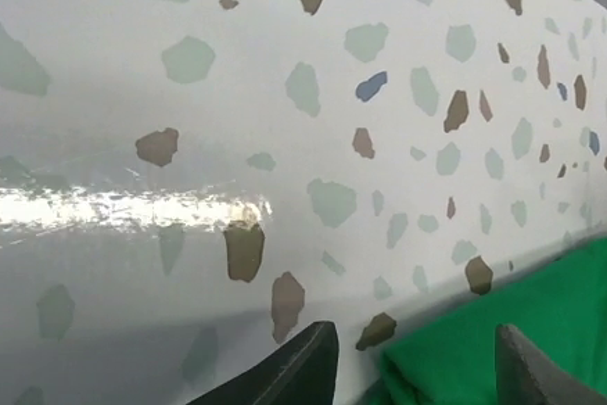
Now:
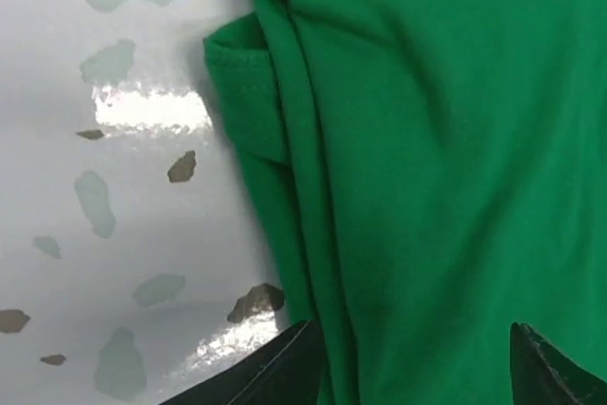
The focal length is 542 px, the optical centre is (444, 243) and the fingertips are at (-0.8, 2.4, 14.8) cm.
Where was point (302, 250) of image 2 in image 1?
out of view
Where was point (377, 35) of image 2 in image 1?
[476, 402]
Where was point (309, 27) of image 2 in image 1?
out of view
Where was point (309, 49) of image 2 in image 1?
out of view
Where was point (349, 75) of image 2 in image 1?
out of view
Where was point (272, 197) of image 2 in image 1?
out of view
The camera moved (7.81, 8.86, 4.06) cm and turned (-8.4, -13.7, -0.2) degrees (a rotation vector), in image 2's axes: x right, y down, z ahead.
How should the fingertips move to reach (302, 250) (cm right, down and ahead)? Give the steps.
In image 1: out of view, so can't triangulate
Depth by eye ≈ 16.4 cm
Right of the camera = (x − centre x) × depth / focal length = (302 − 444) × 16.4 / 542 = -4.3 cm
Down from the camera = (y − centre y) × depth / focal length = (250 − 243) × 16.4 / 542 = 0.2 cm
Offset = (right, down, depth) − fingertips = (-4.3, 0.2, 16.4) − (-0.8, 2.4, 14.8) = (-3.5, -2.2, 1.6) cm
Between the fingers? no
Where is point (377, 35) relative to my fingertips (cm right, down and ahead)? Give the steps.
In image 1: (476, 402)
Lens distortion: small
Without the rotation = (476, 402) rotated by (8.4, 13.7, 0.2) degrees = (607, 324)
Shift in y = 324 − 35 = 289 px
Pixels from centre = 324 − 243 = 81 px
Depth = (focal length × move down − pixels from centre × move ahead) / shift = (542 × 8.86 − 81 × 4.06) / 289 = (4802.12 − 328.86) / 289 = 4473.26 / 289 = 15.5 cm
Right of the camera = (x − centre x) × depth / focal length = (377 − 444) × 15.5 / 542 = -1.9 cm
Down from the camera = (y − centre y) × depth / focal length = (35 − 243) × 15.5 / 542 = -5.9 cm
Offset = (right, down, depth) − fingertips = (-1.9, -5.9, 15.5) − (-0.8, 2.4, 14.8) = (-1.1, -8.3, 0.7) cm
Between the fingers? no
